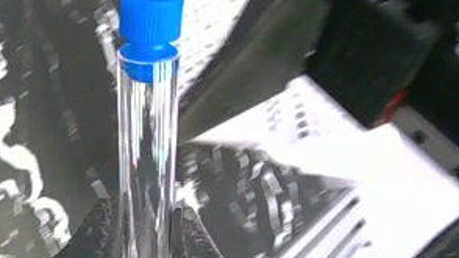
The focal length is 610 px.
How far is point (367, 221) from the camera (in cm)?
76.1
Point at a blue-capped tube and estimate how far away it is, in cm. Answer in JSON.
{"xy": [150, 13], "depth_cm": 11.6}
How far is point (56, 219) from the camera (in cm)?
39.3
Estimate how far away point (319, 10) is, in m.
0.228
